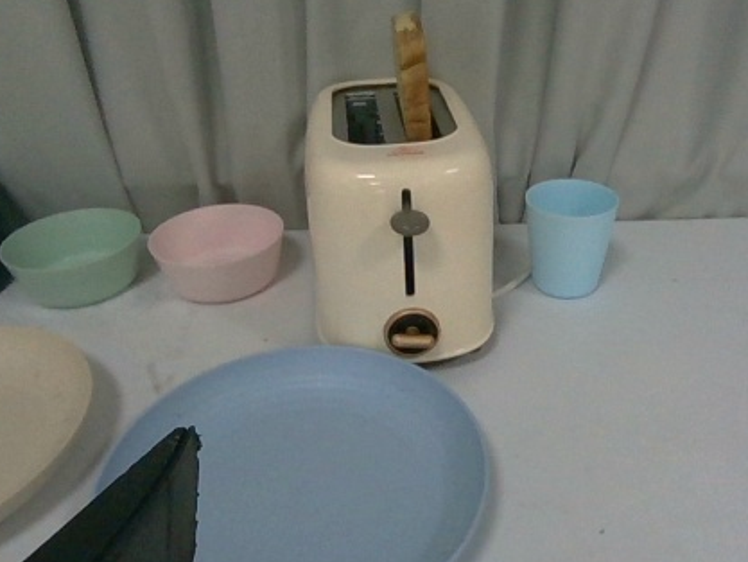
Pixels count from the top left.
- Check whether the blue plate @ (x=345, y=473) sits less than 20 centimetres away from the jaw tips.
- no
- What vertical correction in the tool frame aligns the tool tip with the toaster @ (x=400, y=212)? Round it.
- down: 13 centimetres
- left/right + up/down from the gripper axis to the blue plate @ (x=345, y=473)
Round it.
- left: 5 centimetres; down: 26 centimetres
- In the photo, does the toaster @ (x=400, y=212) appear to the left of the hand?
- yes
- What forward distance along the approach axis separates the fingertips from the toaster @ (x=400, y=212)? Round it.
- 34 centimetres
